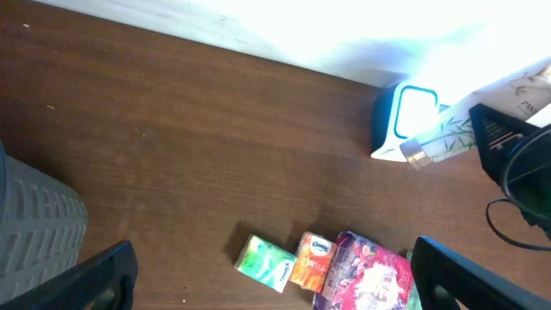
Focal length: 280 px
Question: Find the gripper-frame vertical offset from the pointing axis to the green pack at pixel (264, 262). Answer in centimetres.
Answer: Down by 23.4 cm

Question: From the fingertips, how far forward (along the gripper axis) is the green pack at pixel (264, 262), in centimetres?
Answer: Approximately 21.5 cm

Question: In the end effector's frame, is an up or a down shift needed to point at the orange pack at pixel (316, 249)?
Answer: Down

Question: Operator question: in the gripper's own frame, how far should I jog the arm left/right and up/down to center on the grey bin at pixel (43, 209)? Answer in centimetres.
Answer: Left by 18.7 cm / down by 6.5 cm

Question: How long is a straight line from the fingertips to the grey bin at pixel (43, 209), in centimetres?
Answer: Approximately 22.7 cm

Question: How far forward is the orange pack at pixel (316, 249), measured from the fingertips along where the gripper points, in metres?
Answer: Approximately 0.246 m

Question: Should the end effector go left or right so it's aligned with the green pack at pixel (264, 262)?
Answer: Left

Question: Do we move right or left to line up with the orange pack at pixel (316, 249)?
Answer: Right

